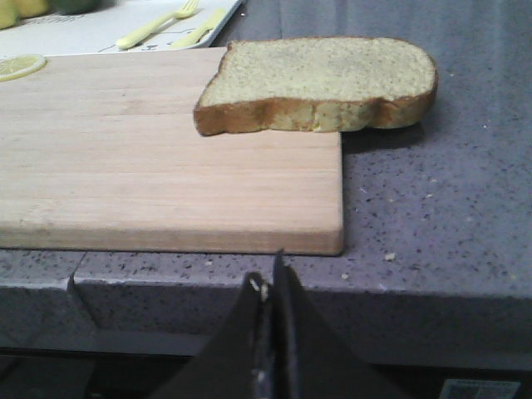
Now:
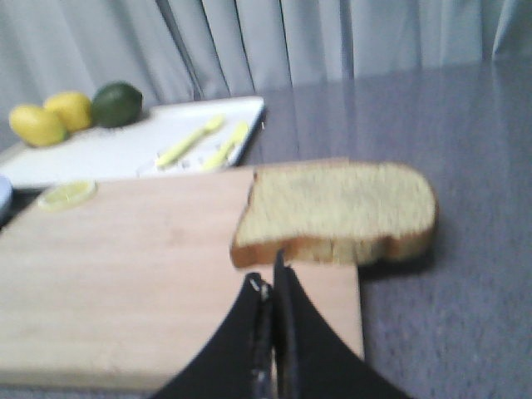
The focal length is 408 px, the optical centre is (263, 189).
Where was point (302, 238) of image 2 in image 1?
[279, 99]
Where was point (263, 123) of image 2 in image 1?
[242, 11]
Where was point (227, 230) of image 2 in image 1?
[193, 100]
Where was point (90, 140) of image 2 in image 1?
[45, 24]
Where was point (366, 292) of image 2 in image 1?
[348, 162]
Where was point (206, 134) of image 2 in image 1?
[177, 19]
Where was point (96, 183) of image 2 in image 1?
[47, 59]
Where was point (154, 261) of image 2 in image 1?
[105, 126]
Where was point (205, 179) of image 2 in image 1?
[172, 56]
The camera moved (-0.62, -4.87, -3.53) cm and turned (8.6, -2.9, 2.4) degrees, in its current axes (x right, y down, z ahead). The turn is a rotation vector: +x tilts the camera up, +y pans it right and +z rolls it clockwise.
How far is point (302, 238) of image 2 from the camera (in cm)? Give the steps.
Match in image 1: (279, 99)
Lens distortion: small
With the camera's turn undone = (279, 99) rotated by (-8.6, 2.9, -2.4) degrees = (297, 160)
Shift in y = 160 - 238 = -78 px
Pixels from centre = 160 - 189 = -29 px
Depth = (focal length · move down - pixels from centre · move ahead) / shift = (408 · (-4.87) - (-29) · (-3.53)) / (-78) = (-1986.96 - 102.37) / (-78) = -2089.33 / (-78) = 26.8 cm
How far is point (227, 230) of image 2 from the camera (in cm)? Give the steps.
Match in image 1: (193, 100)
Lens distortion: small
With the camera's turn undone = (193, 100) rotated by (-8.6, 2.9, -2.4) degrees = (213, 165)
Shift in y = 165 - 230 = -65 px
Pixels from centre = 165 - 189 = -24 px
Depth = (focal length · move down - pixels from centre · move ahead) / shift = (408 · (-4.87) - (-24) · (-3.53)) / (-65) = (-1986.96 - 84.72) / (-65) = -2071.68 / (-65) = 31.9 cm
